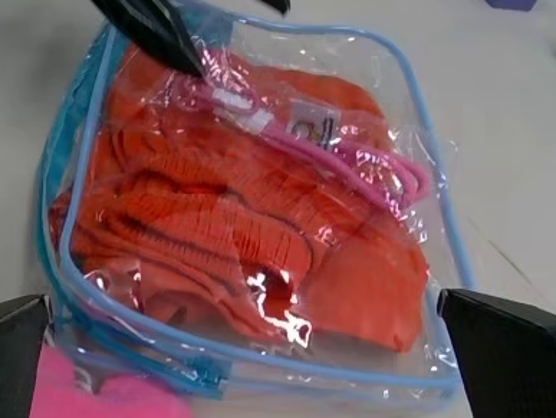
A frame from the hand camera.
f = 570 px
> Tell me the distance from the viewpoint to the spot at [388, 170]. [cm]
29.6 centimeters.
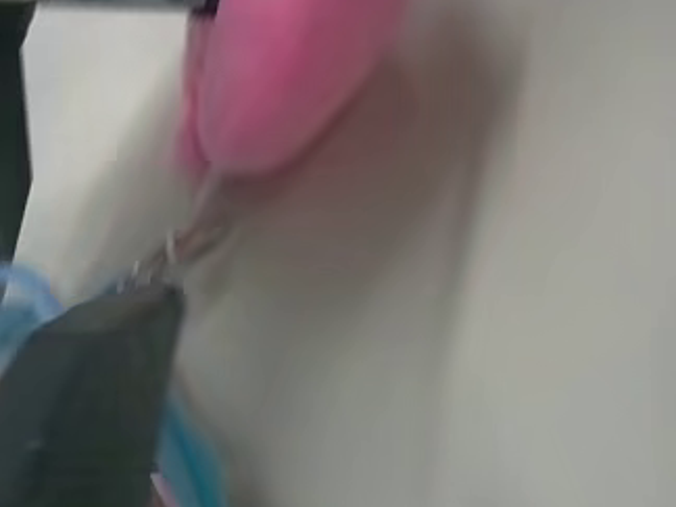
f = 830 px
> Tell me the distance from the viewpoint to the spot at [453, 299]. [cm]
23.0 centimeters.
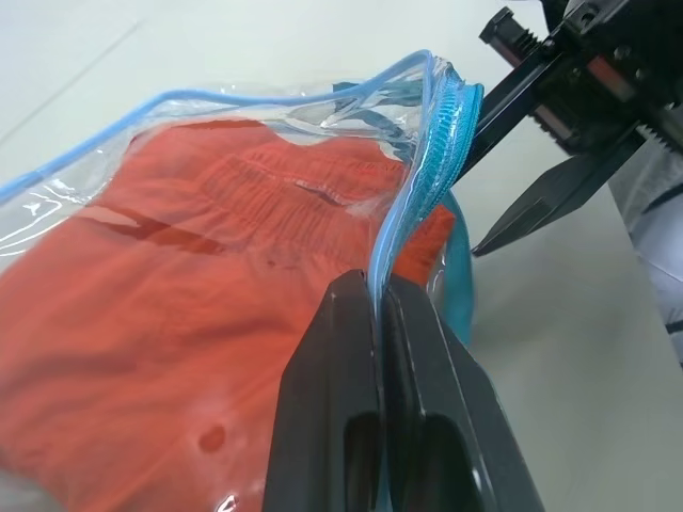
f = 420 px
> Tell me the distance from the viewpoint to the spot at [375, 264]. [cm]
8.5 centimeters.
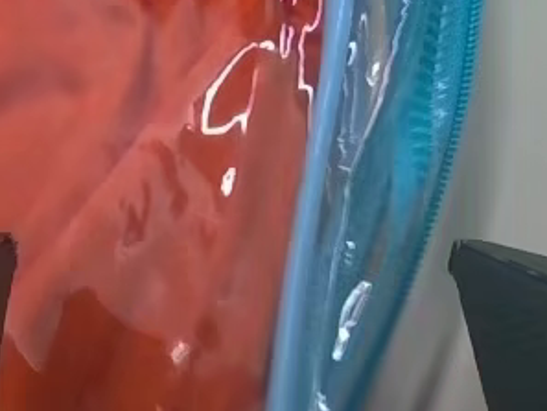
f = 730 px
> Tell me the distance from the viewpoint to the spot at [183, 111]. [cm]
11.9 centimeters.
